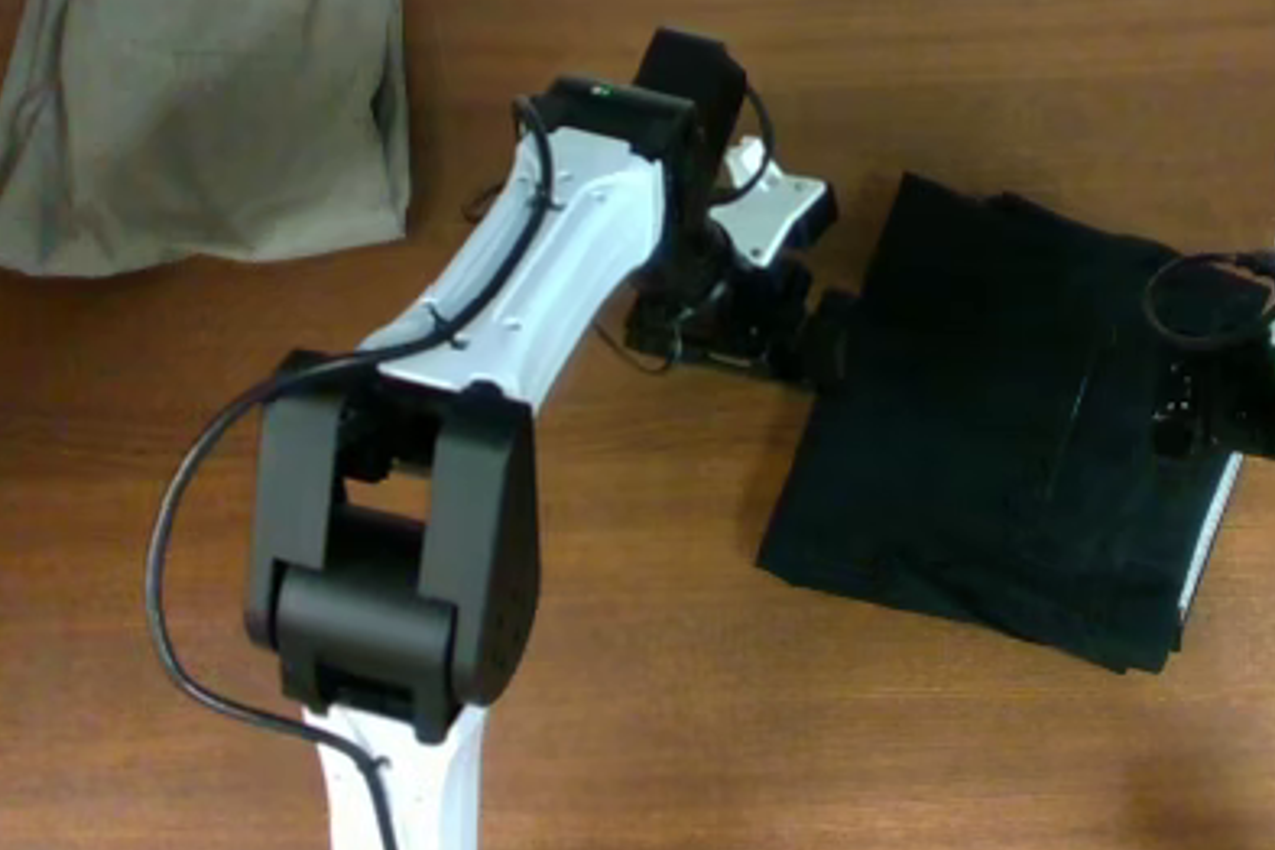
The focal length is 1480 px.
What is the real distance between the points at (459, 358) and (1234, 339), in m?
0.369
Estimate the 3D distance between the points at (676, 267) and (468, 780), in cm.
27.7
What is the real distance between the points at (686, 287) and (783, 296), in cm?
6.2
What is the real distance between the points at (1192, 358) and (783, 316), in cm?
22.3
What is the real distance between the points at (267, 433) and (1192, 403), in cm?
42.1
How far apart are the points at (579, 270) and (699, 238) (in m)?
0.171
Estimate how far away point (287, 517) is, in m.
0.529
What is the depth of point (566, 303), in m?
0.601
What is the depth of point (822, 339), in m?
0.823
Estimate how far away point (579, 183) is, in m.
0.634
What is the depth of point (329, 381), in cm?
52.4
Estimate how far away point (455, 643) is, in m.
0.530
